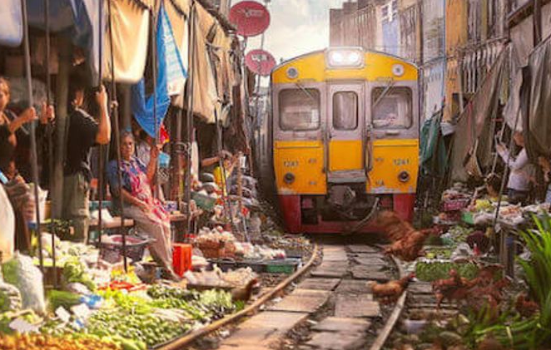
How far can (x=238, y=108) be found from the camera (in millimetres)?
22400

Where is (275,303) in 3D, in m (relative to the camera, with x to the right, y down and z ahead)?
(0.00, 1.38, 10.20)

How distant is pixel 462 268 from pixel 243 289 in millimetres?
3229

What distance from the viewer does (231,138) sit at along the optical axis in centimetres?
2212

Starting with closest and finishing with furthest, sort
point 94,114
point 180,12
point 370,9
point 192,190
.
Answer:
point 94,114 < point 180,12 < point 192,190 < point 370,9

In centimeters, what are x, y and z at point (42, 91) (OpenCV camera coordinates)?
(-225, -80, 886)

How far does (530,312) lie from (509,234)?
4082 millimetres

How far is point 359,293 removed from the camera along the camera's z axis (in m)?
11.2

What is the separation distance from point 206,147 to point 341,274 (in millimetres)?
9122

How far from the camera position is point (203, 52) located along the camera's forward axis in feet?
50.6

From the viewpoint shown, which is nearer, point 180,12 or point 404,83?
point 180,12

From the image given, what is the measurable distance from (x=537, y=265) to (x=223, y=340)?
2549 mm

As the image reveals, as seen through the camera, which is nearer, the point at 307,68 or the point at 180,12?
the point at 180,12

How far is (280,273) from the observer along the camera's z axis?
13.0 meters

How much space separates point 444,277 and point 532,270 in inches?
194

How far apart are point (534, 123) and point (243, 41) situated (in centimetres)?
1417

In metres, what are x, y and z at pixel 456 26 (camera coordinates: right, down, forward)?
(6.84, -5.66, 35.95)

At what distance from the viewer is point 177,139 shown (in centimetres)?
1545

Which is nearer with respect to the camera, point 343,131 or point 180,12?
point 180,12

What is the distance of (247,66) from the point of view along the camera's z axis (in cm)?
2477

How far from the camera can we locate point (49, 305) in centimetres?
713

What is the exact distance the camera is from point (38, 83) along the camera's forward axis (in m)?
8.82

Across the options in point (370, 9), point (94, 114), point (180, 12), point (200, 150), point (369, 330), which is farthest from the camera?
point (370, 9)
